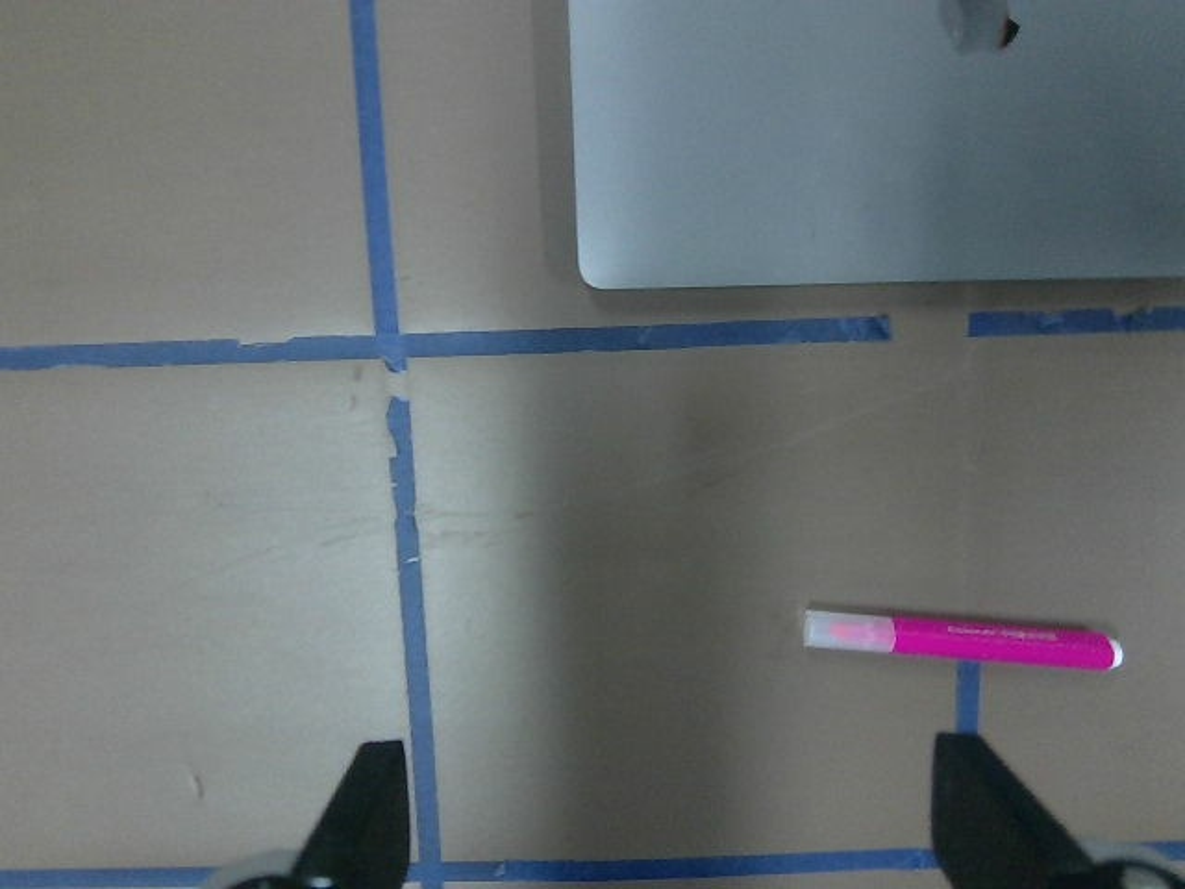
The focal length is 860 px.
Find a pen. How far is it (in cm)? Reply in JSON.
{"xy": [961, 641], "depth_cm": 36.3}
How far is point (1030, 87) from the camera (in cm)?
33.1
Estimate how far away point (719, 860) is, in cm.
38.8
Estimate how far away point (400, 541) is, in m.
0.368
